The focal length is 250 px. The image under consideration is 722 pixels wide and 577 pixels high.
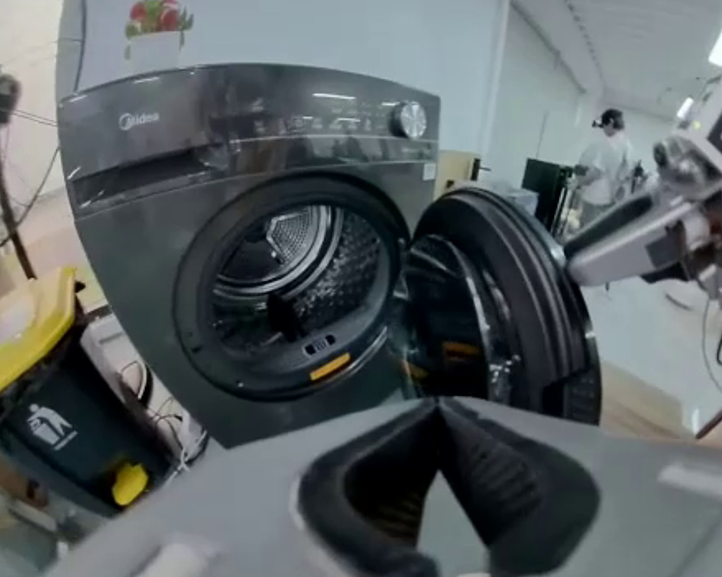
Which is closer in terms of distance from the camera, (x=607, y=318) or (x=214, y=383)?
(x=214, y=383)

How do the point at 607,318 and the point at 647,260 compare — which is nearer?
the point at 647,260

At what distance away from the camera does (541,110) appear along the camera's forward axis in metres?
1.97

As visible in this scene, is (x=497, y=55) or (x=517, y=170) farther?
(x=517, y=170)

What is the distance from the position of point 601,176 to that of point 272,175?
2575 millimetres

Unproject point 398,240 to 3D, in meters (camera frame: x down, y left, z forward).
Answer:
(-0.103, -0.079, 0.520)

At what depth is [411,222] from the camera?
0.51 meters

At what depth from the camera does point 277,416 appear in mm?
538

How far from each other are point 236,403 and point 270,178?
1.359ft

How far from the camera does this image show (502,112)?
1634 millimetres

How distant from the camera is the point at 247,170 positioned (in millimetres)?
293

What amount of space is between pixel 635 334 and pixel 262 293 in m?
2.53

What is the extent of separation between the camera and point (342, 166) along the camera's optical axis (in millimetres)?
356

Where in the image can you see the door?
(510,321)

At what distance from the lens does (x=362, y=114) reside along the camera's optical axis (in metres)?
0.33

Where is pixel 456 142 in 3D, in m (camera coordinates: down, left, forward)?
(-0.993, -0.596, 1.414)

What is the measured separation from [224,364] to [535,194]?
1.87 m

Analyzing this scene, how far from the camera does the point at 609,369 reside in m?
0.85
